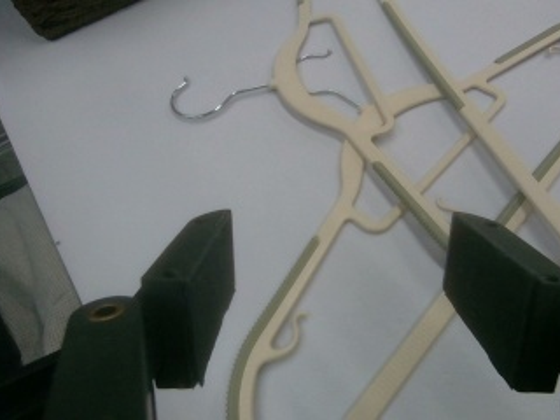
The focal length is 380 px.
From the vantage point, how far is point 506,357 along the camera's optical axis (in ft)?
0.237

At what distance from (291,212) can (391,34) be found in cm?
19.4

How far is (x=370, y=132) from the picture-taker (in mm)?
259

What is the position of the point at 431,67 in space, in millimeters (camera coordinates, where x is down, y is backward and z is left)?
(-110, -286, -117)

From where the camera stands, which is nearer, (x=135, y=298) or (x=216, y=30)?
(x=135, y=298)

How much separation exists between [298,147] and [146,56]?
17.7 centimetres

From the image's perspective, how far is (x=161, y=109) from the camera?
0.304m

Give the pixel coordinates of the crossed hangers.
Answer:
(426, 165)

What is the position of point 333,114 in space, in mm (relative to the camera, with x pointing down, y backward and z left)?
(-69, -274, -39)

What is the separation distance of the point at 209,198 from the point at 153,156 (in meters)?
0.060

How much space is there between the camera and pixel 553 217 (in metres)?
0.209

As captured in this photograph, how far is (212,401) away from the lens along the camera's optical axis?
7.31 inches

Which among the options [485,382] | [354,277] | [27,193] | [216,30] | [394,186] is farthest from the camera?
[27,193]

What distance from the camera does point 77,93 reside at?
327 mm

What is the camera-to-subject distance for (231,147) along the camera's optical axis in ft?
0.895

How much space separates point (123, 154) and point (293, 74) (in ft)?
0.467

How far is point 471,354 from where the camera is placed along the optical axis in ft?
0.588

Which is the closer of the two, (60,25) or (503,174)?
(503,174)
